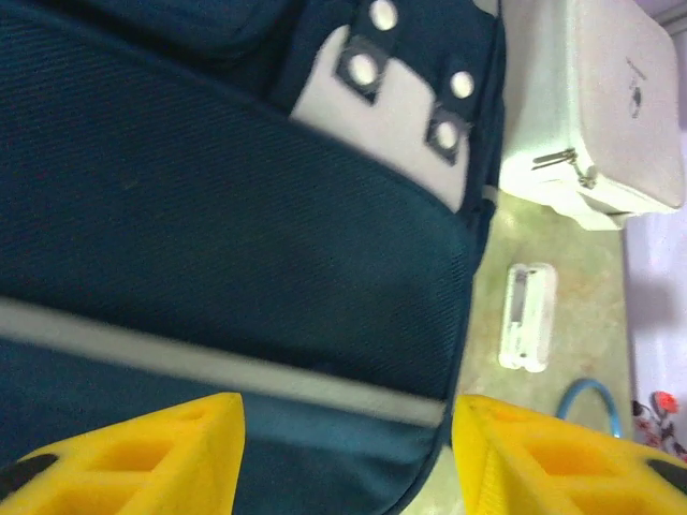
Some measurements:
**Question:** Determine whether the spot at 215,357 is positioned at a distance of less than 0.3 m from the camera. Yes or no?
**Answer:** yes

**Question:** Camera-wise, the spot at 594,153 or the spot at 344,166, which is closer?
**Answer:** the spot at 344,166

**Question:** What's the 3D distance the spot at 596,153 to the spot at 180,144?
**Answer:** approx. 0.357 m

**Question:** Compared with the spot at 180,144, is the spot at 159,450 closer to the camera? Yes or no?
**Answer:** yes

**Question:** What distance is there between the spot at 159,450 and the spot at 215,357?
**Answer:** approx. 0.083 m

**Question:** How far from the spot at 344,166 is the spot at 594,153?
**Answer:** approx. 0.290 m

**Question:** Who is nearer to the camera, the spot at 596,153 or the spot at 369,292?
**Answer:** the spot at 369,292

